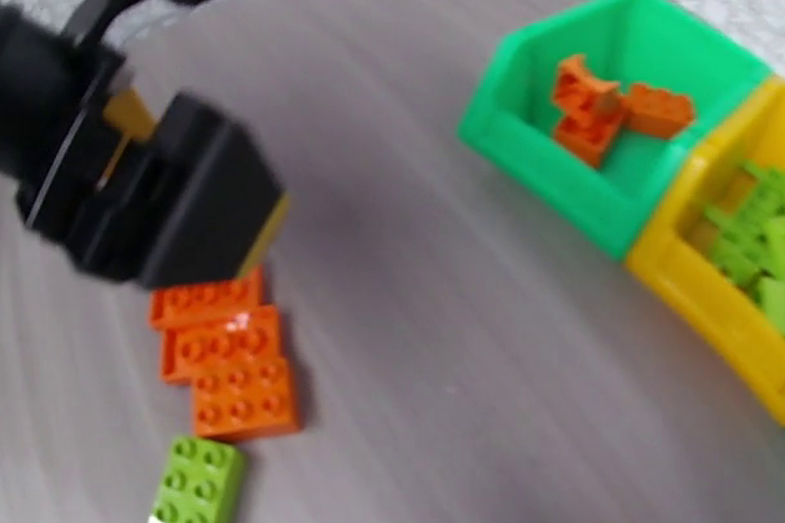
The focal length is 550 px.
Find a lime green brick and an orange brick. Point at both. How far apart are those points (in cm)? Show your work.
Lime green brick: at (196, 501), depth ≈ 21.9 cm
Orange brick: at (238, 403), depth ≈ 23.8 cm
Gap in the image plane ≈ 4.6 cm
Depth gap = 23.8 - 21.9 = 1.9 cm
Distance = √(gap in the image plane² + depth gap²) = √(4.6² + 1.9²) = 5.0 cm
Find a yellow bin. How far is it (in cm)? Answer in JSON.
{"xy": [779, 128], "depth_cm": 26.2}
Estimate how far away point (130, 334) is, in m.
0.29
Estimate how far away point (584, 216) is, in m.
0.26
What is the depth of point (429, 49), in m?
0.39
